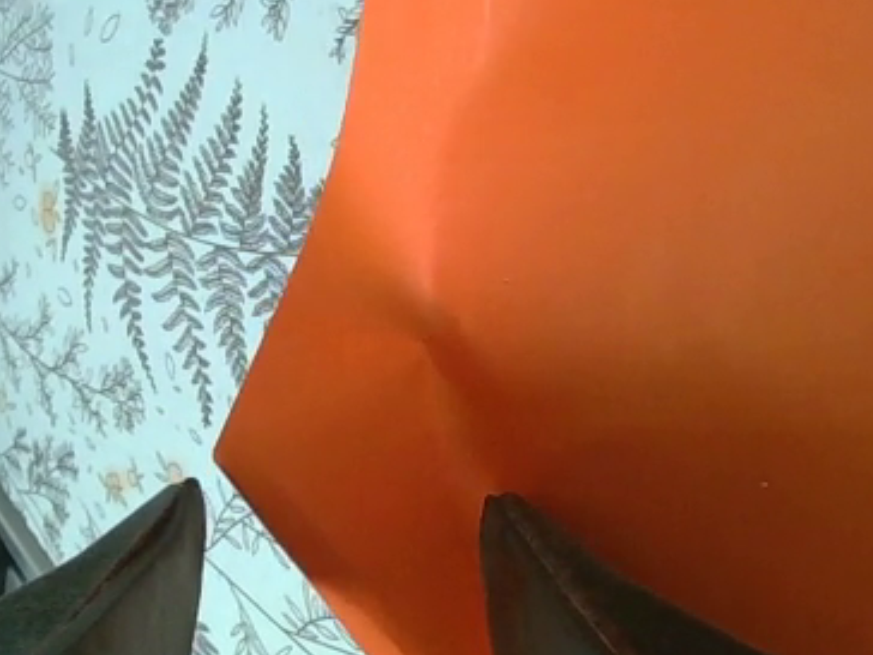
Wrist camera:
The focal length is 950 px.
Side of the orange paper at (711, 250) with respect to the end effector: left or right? Right.
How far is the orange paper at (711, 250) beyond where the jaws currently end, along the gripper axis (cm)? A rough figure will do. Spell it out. Two centimetres.
